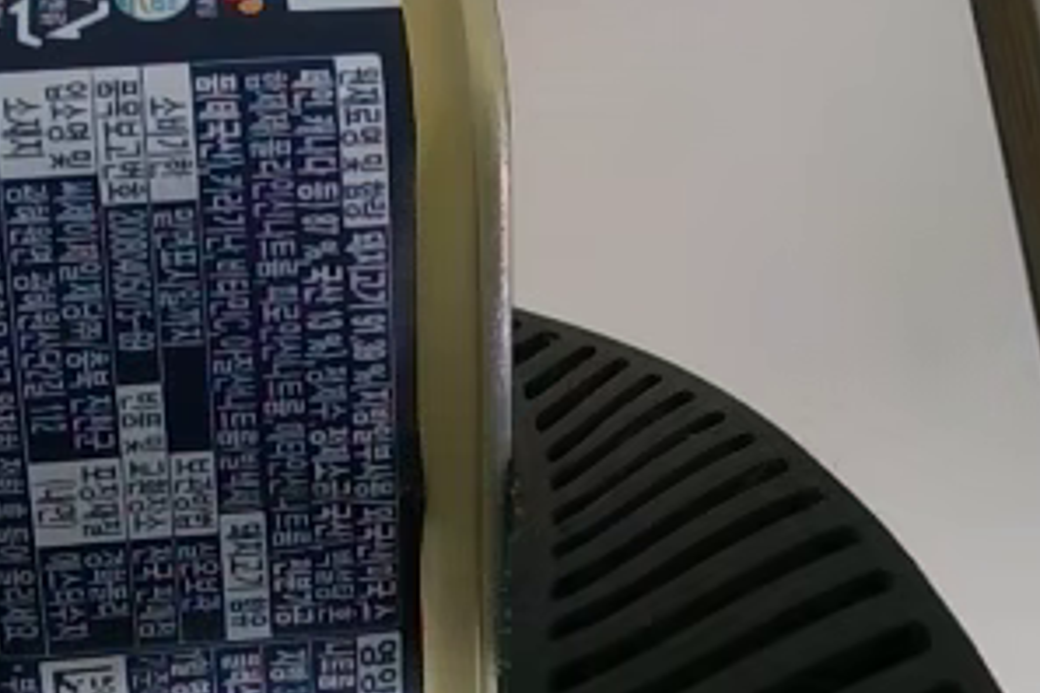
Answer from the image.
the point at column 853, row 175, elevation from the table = 0.0 inches
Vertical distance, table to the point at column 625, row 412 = 5.4 inches
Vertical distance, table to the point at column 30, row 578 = 5.1 inches
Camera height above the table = 9.1 inches
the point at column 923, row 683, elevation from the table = 6.6 inches
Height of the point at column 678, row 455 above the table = 5.6 inches
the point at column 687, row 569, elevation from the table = 6.0 inches
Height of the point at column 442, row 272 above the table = 5.5 inches
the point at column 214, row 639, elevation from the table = 5.2 inches
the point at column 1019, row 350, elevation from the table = 0.0 inches
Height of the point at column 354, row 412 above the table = 5.4 inches
